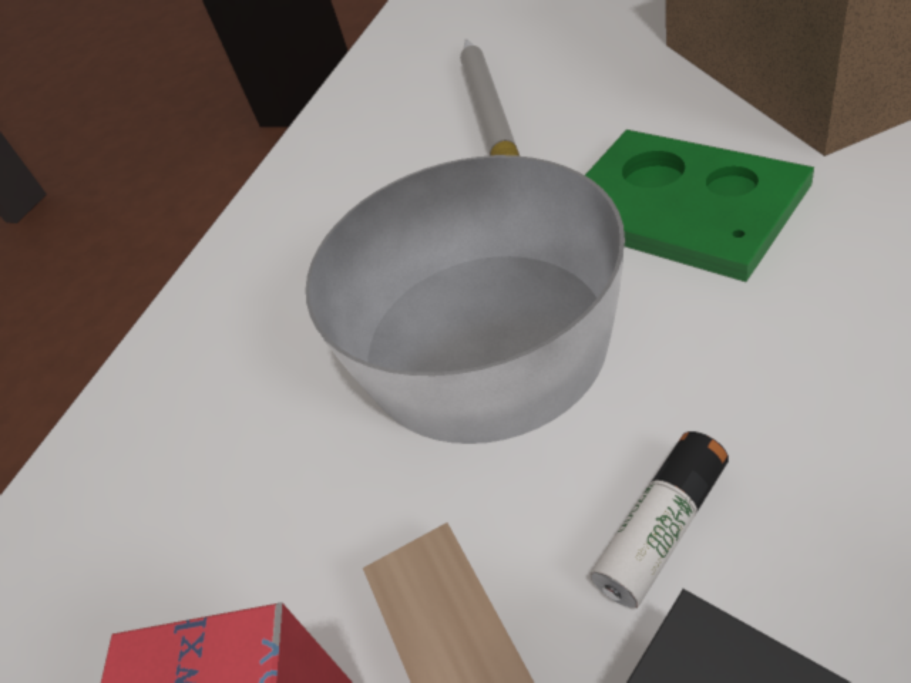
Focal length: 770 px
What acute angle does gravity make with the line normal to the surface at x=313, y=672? Around 90°
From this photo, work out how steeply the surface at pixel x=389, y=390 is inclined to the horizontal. Around 81°
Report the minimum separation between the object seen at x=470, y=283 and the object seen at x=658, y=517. Around 34 millimeters
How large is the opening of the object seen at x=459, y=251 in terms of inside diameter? Around 99 millimeters
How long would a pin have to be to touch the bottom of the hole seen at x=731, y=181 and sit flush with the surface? Around 5 millimeters
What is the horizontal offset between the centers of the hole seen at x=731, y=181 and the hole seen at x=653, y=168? Around 31 millimeters
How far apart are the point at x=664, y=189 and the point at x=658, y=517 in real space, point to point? Around 143 millimeters
